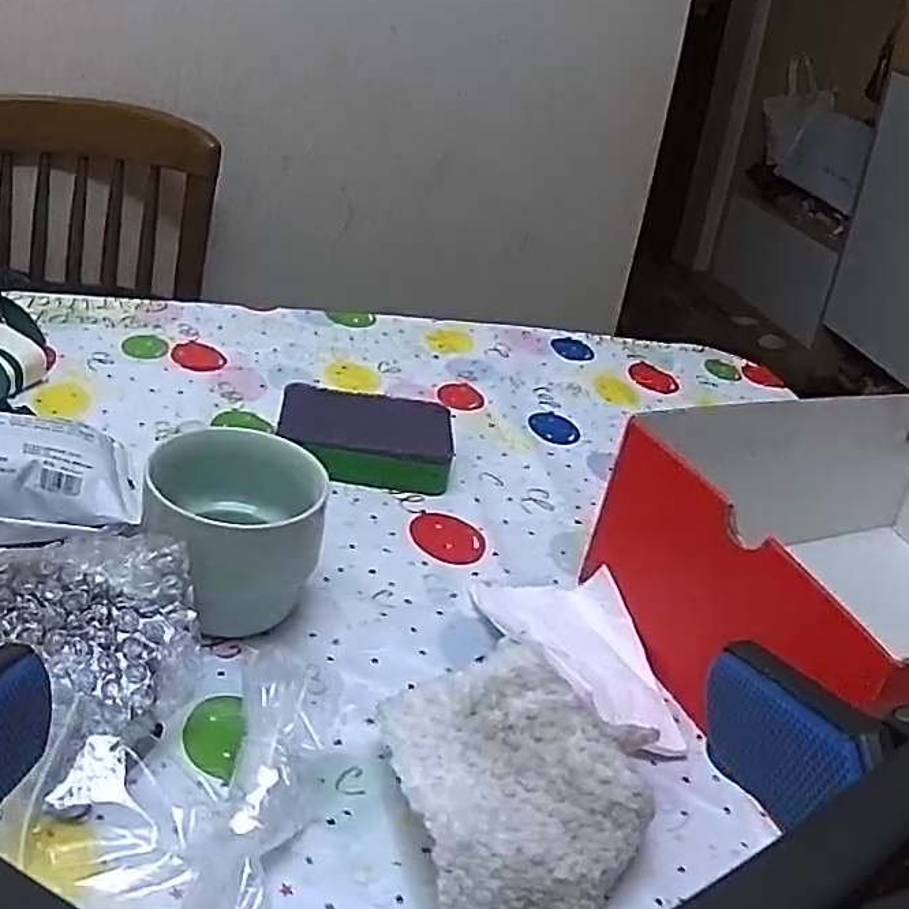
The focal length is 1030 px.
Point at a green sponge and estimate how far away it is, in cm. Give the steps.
Pixel: (367, 436)
Endpoints: (275, 428), (454, 453)
Size in the image = sqrt((454 - 275)^2 + (453 - 428)^2) = 181 px
Actual size: about 10.5 cm
Distance = focal length * actual size / size in the image = 1030 * 10.5 / 181 = 59.8 cm
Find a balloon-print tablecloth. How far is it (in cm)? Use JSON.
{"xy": [501, 347], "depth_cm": 80.9}
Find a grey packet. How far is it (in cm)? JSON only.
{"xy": [23, 483], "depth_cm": 49.4}
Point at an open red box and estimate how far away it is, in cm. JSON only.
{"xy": [870, 565], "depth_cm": 59.5}
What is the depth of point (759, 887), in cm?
6.4
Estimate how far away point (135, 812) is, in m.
0.363
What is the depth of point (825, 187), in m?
2.807
